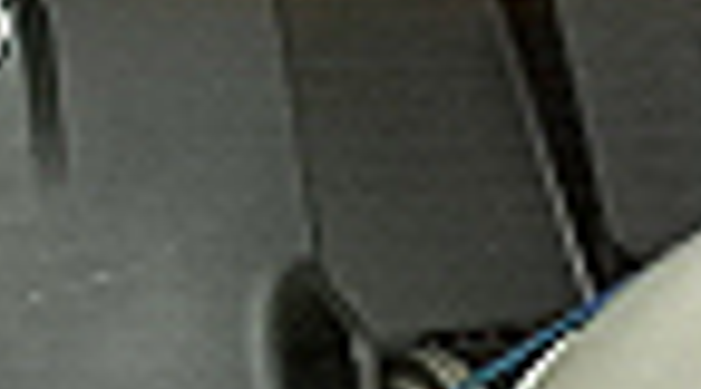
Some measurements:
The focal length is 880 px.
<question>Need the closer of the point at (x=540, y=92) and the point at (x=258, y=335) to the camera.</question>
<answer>point at (x=258, y=335)</answer>
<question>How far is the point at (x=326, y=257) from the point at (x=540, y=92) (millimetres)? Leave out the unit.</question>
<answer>198</answer>
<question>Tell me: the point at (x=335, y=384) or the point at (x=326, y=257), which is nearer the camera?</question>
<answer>point at (x=335, y=384)</answer>
